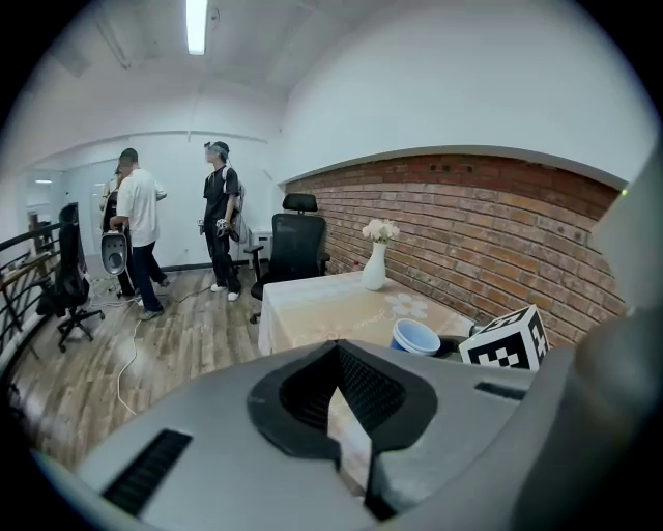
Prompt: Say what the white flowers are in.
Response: The white flowers are in a white vase.

Prompt: how about the spot at (474, 269), is it farther than 0.3 metres from the camera
Response: yes

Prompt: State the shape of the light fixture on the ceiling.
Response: A long, narrow rectangle

Prompt: Is the spot at (330, 184) more than 3 metres from where the picture was taken?
Response: no

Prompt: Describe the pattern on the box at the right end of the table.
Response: It has a black and white pattern of blocky squares, like a printed marker.

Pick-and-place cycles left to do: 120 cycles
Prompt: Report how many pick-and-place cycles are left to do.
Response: There are 120 pick-and-place cycles left to do.

